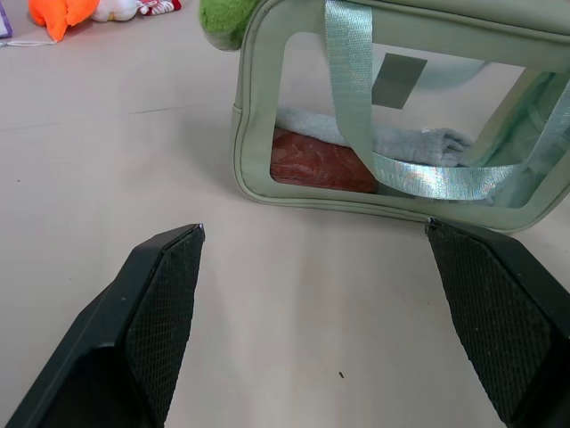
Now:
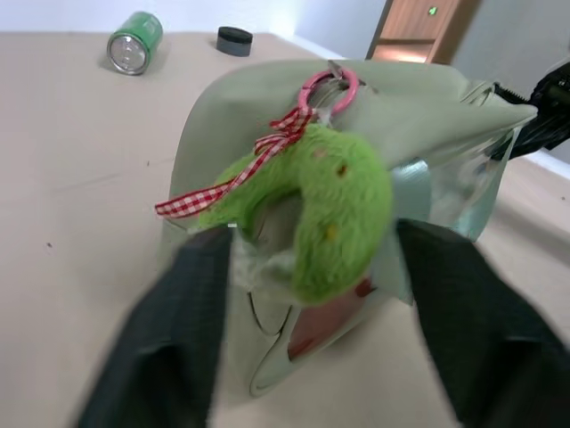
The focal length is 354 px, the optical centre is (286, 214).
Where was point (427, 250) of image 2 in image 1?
on the gripper
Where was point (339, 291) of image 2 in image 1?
moved
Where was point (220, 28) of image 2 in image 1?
out of view
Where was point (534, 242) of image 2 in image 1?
out of view
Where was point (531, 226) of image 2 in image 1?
out of view
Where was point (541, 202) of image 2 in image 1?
out of view
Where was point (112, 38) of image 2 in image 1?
out of view
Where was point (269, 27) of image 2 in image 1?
out of view
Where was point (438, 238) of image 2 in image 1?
on the gripper
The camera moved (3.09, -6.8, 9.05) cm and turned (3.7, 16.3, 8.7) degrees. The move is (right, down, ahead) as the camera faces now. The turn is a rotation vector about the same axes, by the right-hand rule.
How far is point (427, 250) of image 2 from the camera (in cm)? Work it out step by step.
In image 1: it moves with the camera, so can't triangulate
Estimated depth ≈ 8.6 cm
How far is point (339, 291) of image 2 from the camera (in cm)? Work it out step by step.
In image 1: it moved, so can't triangulate
Estimated depth ≈ 9.5 cm
